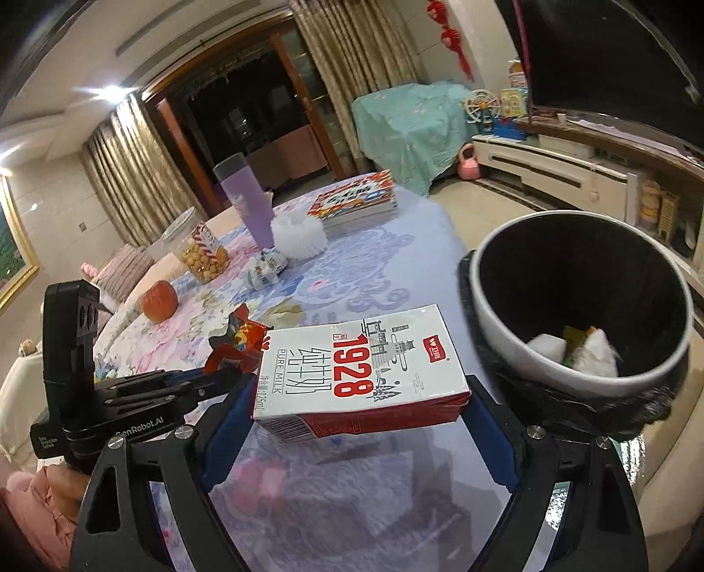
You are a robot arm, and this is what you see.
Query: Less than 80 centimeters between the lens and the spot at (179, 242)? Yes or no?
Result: Yes
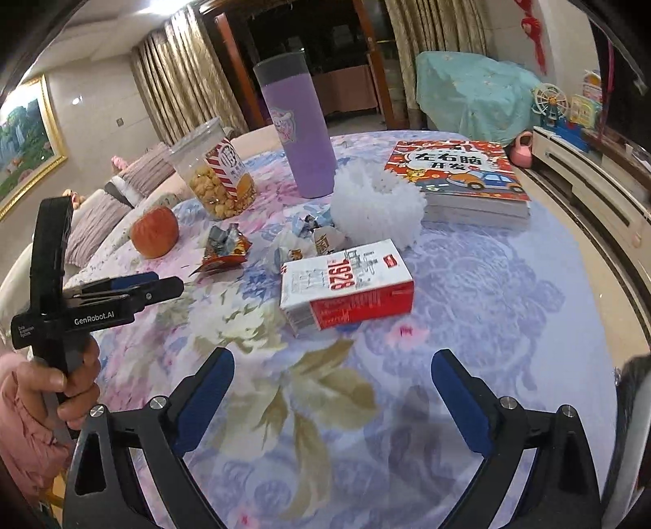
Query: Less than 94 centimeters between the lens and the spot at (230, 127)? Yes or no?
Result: No
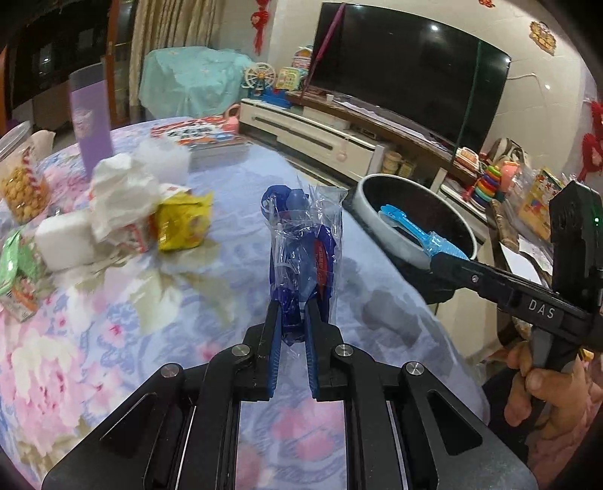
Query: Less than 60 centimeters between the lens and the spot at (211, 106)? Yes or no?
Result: No
